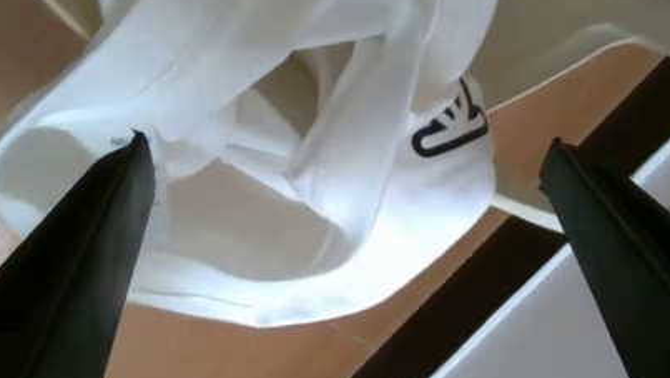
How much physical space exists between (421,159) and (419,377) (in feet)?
2.099

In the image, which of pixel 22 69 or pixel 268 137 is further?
pixel 22 69

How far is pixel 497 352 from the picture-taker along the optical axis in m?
0.714

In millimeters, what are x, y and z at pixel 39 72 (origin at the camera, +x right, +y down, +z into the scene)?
(-261, -102, 452)

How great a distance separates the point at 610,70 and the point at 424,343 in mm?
443

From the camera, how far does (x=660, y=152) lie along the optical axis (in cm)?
69.1

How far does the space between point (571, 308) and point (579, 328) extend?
28mm

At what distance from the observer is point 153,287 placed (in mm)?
221

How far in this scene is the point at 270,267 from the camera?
0.708 feet

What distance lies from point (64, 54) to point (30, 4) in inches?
1.84

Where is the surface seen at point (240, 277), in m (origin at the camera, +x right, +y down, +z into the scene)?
(-0.039, 0.036, 0.217)

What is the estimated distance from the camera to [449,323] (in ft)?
2.531

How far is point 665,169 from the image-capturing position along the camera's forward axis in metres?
0.678

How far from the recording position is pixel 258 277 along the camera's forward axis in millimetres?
217

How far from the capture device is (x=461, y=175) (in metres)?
0.209

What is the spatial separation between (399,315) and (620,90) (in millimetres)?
419

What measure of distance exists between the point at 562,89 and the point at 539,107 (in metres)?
0.034

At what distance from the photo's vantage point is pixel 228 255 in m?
0.213

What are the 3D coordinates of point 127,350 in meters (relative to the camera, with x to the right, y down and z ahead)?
(-0.247, 0.191, 0.617)
